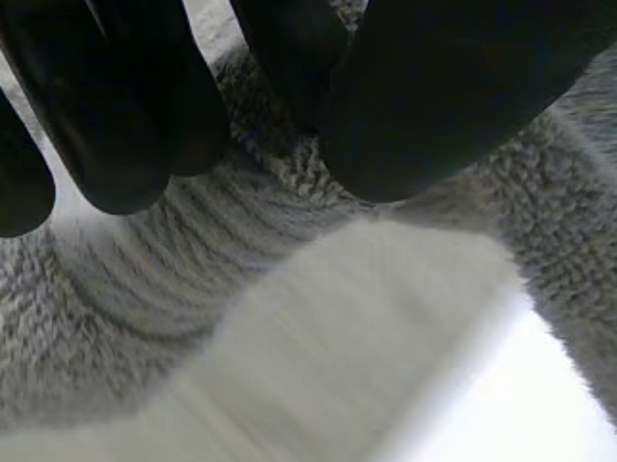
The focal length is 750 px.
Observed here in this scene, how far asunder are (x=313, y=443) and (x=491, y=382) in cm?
16.5

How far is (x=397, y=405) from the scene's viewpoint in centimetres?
72.6

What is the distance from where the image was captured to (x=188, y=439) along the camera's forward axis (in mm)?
651

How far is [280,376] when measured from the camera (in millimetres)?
691

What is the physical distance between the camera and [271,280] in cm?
70.7

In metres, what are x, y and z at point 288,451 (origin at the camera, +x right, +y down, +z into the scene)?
(-0.019, 0.198, 0.680)

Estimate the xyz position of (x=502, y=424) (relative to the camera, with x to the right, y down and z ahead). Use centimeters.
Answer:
(14.4, 14.6, 59.2)

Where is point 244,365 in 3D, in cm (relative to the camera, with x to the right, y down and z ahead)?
(-5.9, 12.1, 68.2)

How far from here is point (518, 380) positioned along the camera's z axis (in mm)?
630

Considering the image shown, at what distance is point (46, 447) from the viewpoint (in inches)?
23.86

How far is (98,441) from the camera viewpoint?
623mm

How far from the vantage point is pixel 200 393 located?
66.2cm

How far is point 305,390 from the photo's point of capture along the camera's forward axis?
0.70m
